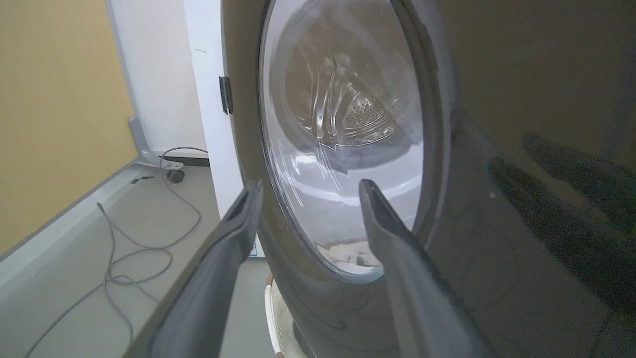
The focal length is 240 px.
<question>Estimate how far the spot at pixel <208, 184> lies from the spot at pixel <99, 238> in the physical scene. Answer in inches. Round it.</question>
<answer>approx 15 in</answer>
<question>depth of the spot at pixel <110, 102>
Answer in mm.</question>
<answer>Looks like 854 mm.</answer>
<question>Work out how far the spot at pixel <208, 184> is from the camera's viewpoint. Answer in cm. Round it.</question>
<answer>Depth: 100 cm.</answer>
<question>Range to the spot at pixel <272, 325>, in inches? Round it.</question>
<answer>15 in, roughly.</answer>
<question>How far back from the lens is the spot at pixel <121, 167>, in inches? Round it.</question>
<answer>Depth: 37 in.</answer>
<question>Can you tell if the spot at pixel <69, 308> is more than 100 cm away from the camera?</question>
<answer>No</answer>
